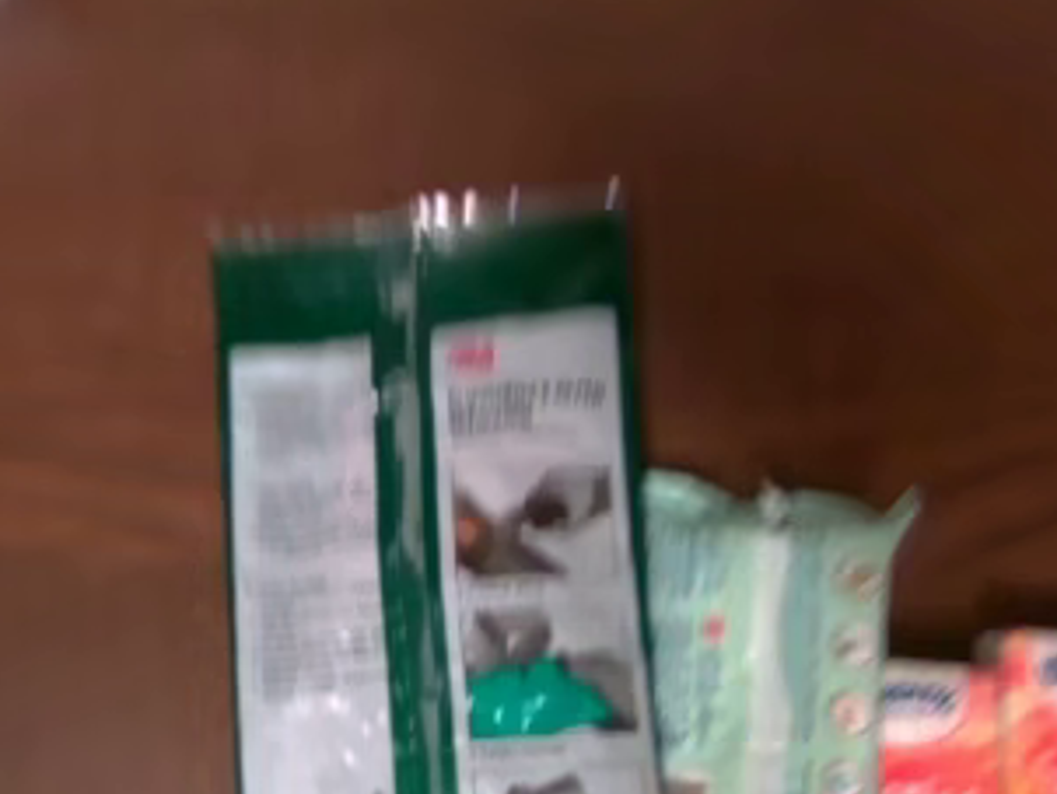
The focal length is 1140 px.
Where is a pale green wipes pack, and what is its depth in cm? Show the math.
Pixel: (771, 568)
Opposite edges: (657, 703), (878, 709)
Size in the image = √((878 − 657)² + (709 − 703)²) = 221 px
Physical size ≈ 6.1 cm
Depth = focal length × physical size / size in the image = 1140 × 6.1 / 221 = 31.5 cm
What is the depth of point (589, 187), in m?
0.395
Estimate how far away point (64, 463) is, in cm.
39.0
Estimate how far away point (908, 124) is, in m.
0.391
